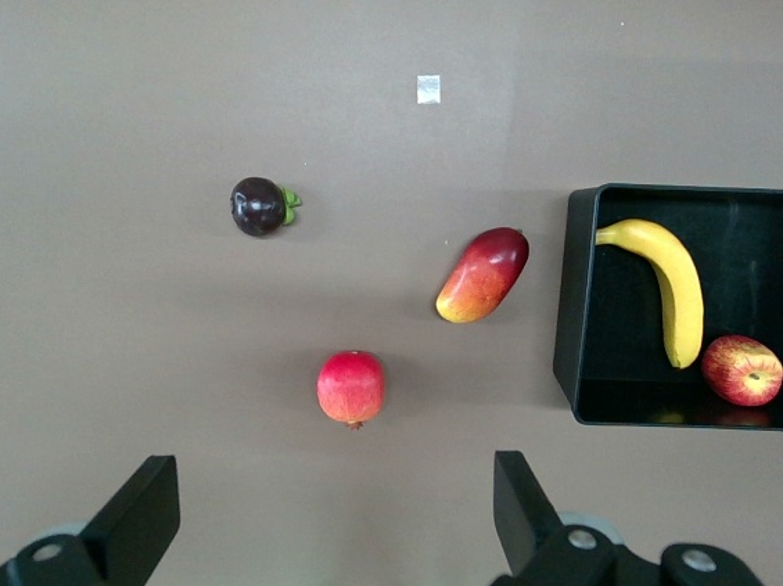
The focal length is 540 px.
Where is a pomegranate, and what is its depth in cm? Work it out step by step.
Pixel: (351, 374)
Edge pixels: (350, 351), (350, 427)
Size in pixels = 427 - 351 = 76 px
Real size ≈ 8.2 cm
Depth = focal length · real size / size in pixels = 540 · 8.2 / 76 = 58.3 cm
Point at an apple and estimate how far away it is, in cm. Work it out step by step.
Pixel: (743, 370)
Edge pixels: (728, 399), (757, 341)
Size in pixels = √((757 - 728)² + (399 - 341)²) = 65 px
Real size ≈ 7.1 cm
Depth = focal length · real size / size in pixels = 540 · 7.1 / 65 = 59.0 cm
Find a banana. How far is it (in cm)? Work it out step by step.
Pixel: (647, 238)
Edge pixels: (625, 221), (701, 342)
Size in pixels = √((701 - 625)² + (342 - 221)²) = 143 px
Real size ≈ 16.1 cm
Depth = focal length · real size / size in pixels = 540 · 16.1 / 143 = 60.8 cm
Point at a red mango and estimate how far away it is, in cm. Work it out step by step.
Pixel: (489, 266)
Edge pixels: (456, 322), (511, 229)
Size in pixels = √((511 - 456)² + (322 - 229)²) = 108 px
Real size ≈ 11.5 cm
Depth = focal length · real size / size in pixels = 540 · 11.5 / 108 = 57.5 cm
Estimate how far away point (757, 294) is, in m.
0.61
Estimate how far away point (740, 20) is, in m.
0.56
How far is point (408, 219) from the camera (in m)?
0.60
